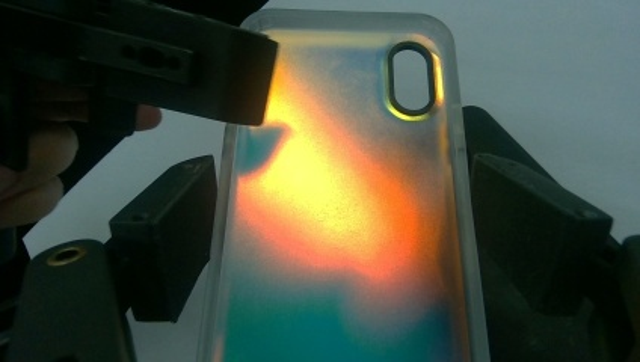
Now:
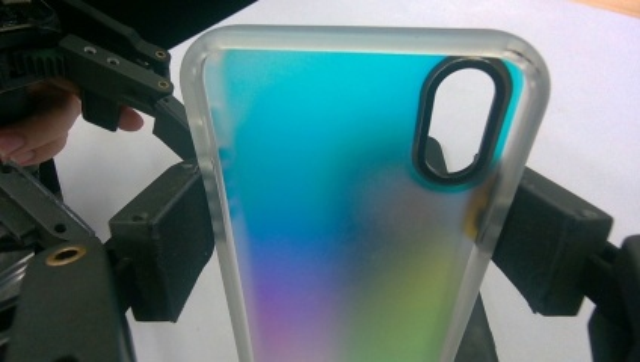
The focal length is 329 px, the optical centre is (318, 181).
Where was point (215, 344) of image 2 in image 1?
out of view
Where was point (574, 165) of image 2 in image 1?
out of view
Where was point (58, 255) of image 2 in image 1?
on the gripper
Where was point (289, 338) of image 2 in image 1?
out of view
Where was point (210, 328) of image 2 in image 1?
out of view
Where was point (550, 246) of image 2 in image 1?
on the gripper
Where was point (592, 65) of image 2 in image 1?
out of view
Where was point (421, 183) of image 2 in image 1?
moved
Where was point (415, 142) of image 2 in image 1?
moved
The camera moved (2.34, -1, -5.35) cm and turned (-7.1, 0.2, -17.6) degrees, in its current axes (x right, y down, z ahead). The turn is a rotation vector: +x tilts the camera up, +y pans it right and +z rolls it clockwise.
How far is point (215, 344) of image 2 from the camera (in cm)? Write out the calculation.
In image 1: out of view, so can't triangulate
Depth by eye ~ 20.2 cm
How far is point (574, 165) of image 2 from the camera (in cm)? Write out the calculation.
In image 1: out of view, so can't triangulate
Depth by eye ~ 21.4 cm
